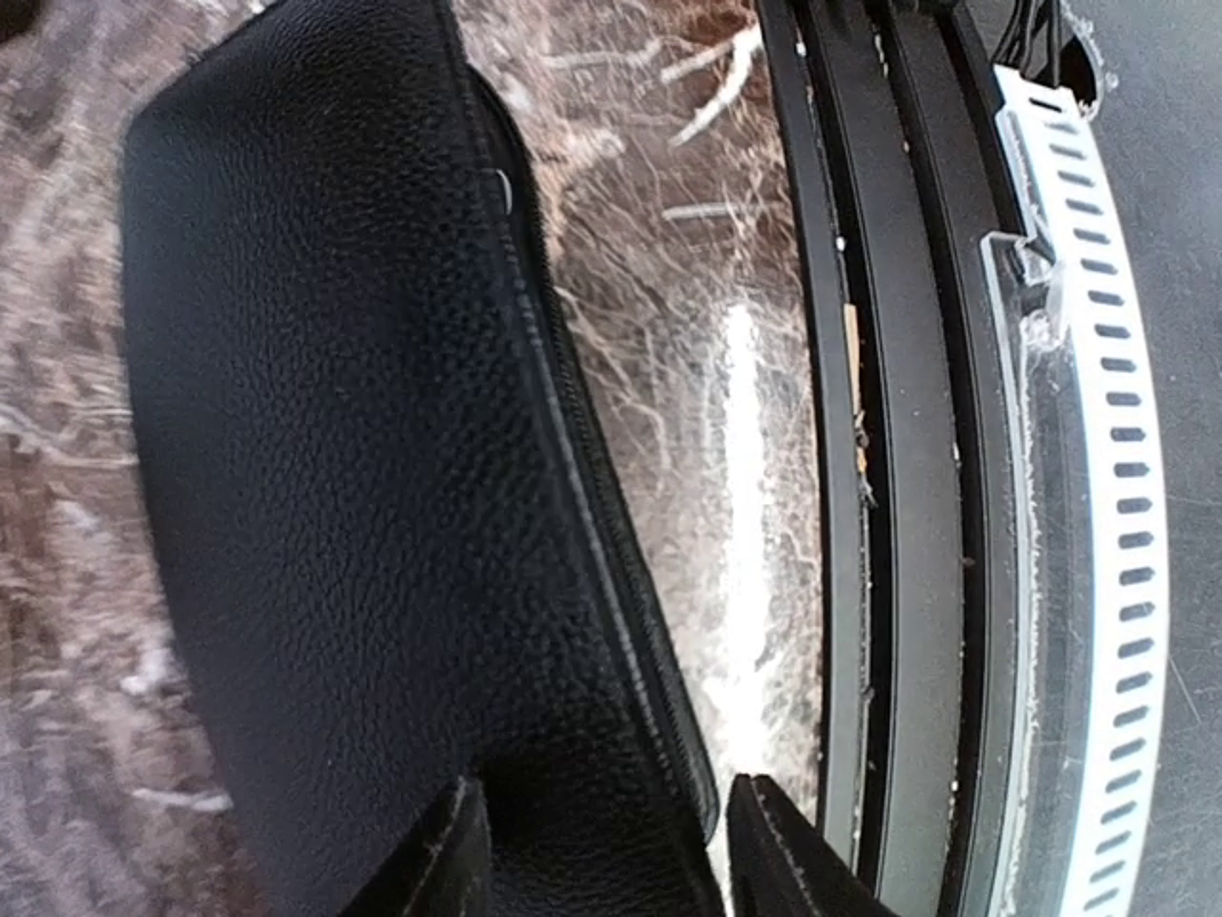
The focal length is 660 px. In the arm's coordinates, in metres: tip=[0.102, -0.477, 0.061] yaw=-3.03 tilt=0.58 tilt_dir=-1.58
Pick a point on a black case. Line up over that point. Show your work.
Black case: at (409, 591)
Going straight down, the gripper lands at: (610, 808)
Gap right in the picture ≈ -0.031 m
Gap up in the picture ≈ 0.035 m
Picture right, in the arm's axes = (cos(yaw), sin(yaw)) = (cos(-3.03), sin(-3.03)) = (-0.994, -0.111)
Picture up, in the arm's axes = (-sin(yaw), cos(yaw)) = (0.111, -0.994)
Move = gap right · picture right + gap up · picture up = -0.031 · (-0.994, -0.111) + 0.035 · (0.111, -0.994) = (0.035, -0.031) m
Goal = tip + move = (0.102, -0.477) + (0.035, -0.031) = (0.137, -0.508) m
Length of the move = √(0.035² + (-0.031)²) = 0.047 m
Lined up before moving (within 0.02 m)? 0.047 ≥ 0.02, so no
